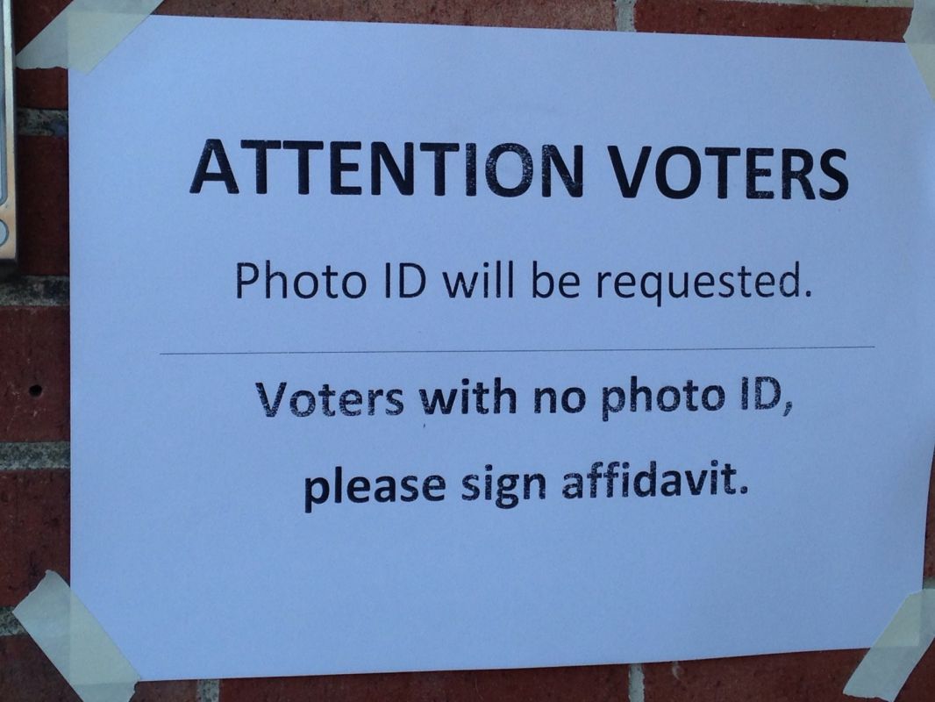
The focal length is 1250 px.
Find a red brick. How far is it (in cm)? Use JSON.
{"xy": [43, 205], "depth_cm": 51.6}
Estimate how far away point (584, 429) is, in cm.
53.9
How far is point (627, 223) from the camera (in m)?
0.537
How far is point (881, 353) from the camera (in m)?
0.552
